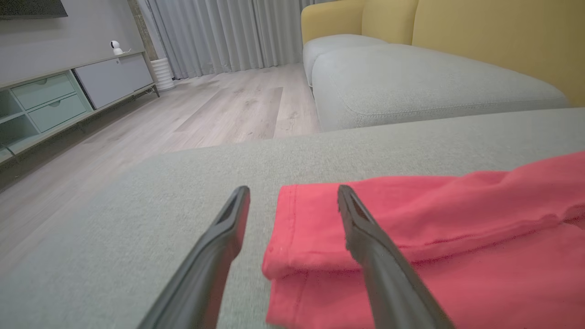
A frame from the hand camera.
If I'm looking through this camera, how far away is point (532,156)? 22.4 centimetres
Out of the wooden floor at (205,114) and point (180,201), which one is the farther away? the wooden floor at (205,114)
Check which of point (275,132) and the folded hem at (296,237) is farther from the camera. point (275,132)
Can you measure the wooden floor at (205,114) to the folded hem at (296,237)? 182.0 centimetres
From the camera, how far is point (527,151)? 23.4 centimetres
